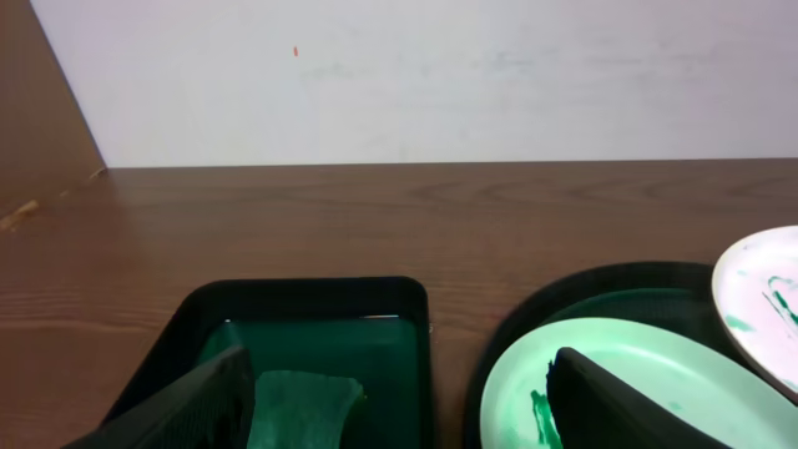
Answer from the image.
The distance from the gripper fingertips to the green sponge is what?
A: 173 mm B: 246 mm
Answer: A
